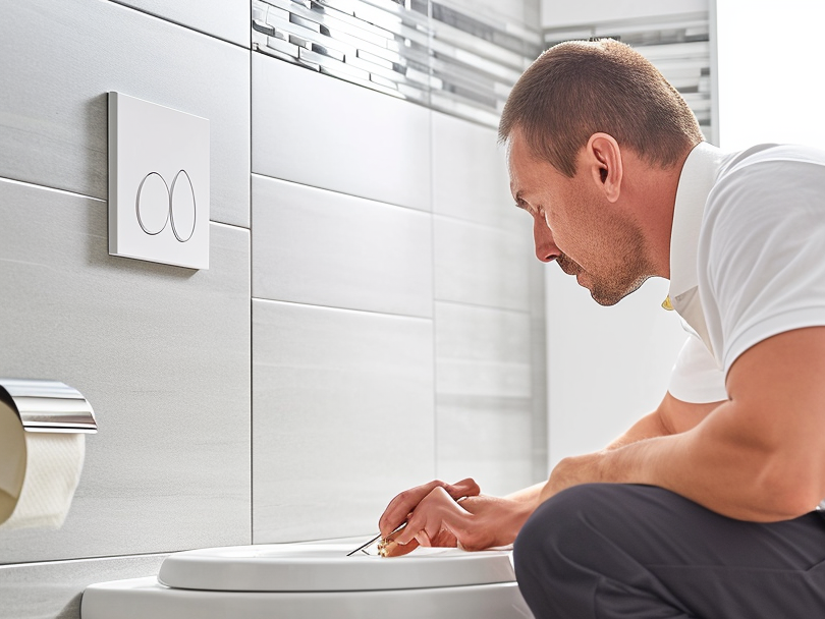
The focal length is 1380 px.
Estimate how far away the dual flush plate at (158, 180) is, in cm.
171.1
